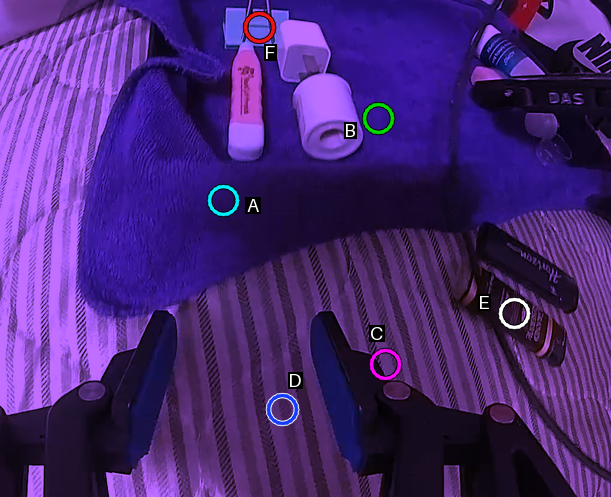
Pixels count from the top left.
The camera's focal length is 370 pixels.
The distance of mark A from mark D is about 7.6 centimeters.
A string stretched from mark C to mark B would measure 13.3 centimeters.
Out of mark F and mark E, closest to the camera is mark E.
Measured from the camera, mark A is 11.9 centimeters away.
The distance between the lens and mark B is 20.0 centimeters.
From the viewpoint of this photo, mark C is 14.1 centimeters away.
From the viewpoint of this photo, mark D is 12.4 centimeters away.
